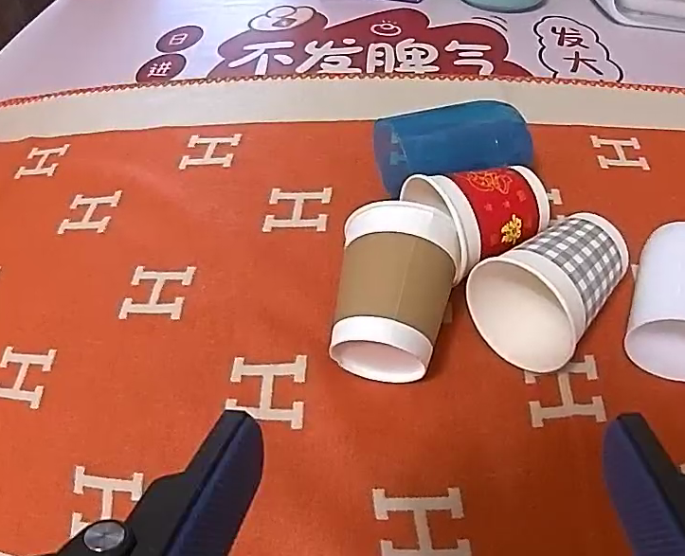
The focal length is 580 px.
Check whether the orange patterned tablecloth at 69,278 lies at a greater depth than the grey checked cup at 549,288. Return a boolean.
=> True
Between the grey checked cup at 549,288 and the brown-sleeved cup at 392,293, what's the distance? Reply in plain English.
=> Straight line: 0.082 m.
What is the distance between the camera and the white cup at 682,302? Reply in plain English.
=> The depth is 0.285 m.
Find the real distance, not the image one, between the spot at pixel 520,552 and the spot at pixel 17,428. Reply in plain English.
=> Approximately 0.310 m.
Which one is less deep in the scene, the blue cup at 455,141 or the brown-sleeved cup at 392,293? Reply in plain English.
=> The brown-sleeved cup, by the look of it.
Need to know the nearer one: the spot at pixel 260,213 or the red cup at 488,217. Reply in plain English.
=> The red cup at 488,217 is closer.
